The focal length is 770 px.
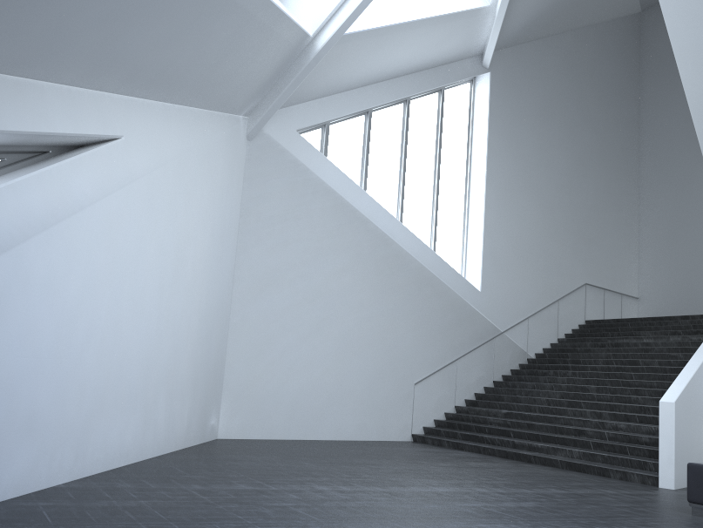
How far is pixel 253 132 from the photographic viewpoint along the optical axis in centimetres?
1451

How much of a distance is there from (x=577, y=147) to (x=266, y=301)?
12.8 metres

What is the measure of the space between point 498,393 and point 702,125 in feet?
26.3

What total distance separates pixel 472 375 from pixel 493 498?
412 inches

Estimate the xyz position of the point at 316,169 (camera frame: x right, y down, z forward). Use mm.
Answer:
(-721, -1949, 15881)

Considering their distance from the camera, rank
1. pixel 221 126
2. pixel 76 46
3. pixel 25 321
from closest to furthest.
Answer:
pixel 25 321 → pixel 76 46 → pixel 221 126

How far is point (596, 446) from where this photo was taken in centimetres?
1369

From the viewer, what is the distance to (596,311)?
930 inches

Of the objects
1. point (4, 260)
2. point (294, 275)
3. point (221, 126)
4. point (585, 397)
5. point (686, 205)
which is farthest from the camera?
point (686, 205)

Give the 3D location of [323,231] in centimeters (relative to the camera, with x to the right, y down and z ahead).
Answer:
(-58, -67, 1591)

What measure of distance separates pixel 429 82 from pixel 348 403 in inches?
314

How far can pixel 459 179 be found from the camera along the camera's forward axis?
66.5ft

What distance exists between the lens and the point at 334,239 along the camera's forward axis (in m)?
16.1

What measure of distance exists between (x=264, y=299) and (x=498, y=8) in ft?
27.5

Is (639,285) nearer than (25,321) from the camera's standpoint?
No

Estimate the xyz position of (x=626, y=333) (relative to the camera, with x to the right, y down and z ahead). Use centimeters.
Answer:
(715, 180, 2033)

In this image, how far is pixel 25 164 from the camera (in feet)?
24.1

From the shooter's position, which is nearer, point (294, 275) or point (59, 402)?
point (59, 402)

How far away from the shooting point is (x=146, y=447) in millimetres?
9771

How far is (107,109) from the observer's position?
8.26 meters

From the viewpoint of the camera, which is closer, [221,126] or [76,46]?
[76,46]

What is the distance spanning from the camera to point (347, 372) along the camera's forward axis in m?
16.1

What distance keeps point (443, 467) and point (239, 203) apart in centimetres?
603
